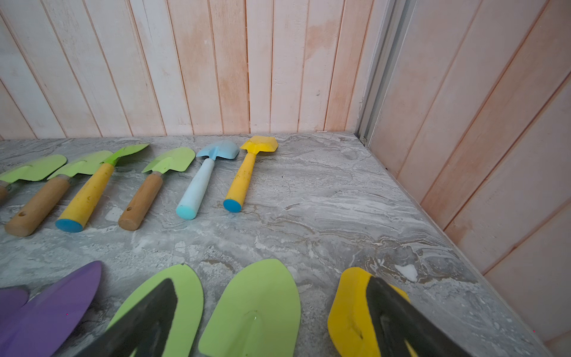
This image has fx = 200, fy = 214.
Prompt: The surface at x=360, y=65 is how far from the camera? Answer in millimetres. A rough figure will do. Answer in a sentence.
Response: The picture puts the surface at x=360, y=65 at a depth of 426 mm.

Prompt: What's the z-distance of the surface at x=231, y=42 from the camera? Answer in millimetres. A rough figure will do. Answer in a sentence.
Response: From the lens, the surface at x=231, y=42 is about 386 mm away.

Prompt: Distance between the surface at x=360, y=65 and the surface at x=286, y=137 please
Answer in millimetres. A rough figure will do. Answer in a sentence.
Response: Measured point to point, the surface at x=360, y=65 and the surface at x=286, y=137 are 213 mm apart.

Prompt: Are the camera and the surface at x=98, y=317 less than 91 mm apart?
Response: no

Prompt: Could you tell me how far apart the surface at x=63, y=195 and the surface at x=303, y=301 really are? Answer in millimetres. A rough figure will do. Answer in a sentence.
Response: The real-world distance between the surface at x=63, y=195 and the surface at x=303, y=301 is approximately 360 mm.

